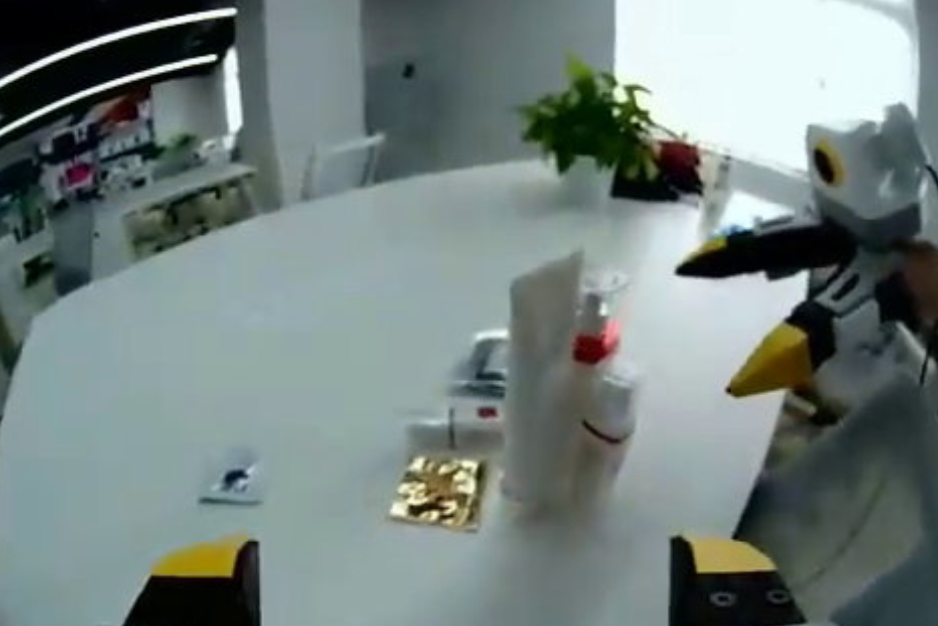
1. Is the gold foil sachet's width under 150 mm?
Yes.
2. Estimate, in the real 3D scene, the distance from the gold foil sachet located at x=437, y=494 to the smaller white bottle located at x=606, y=427. Tell me briefly.
Just about 137 mm.
3. Along the viewing direction, how far away is the gold foil sachet? Tell me briefly.
Around 307 mm.
4. Is the smaller white bottle located at x=606, y=427 nearer the camera than the potted plant, or is it the reverse? Answer in a sentence.
That's the smaller white bottle.
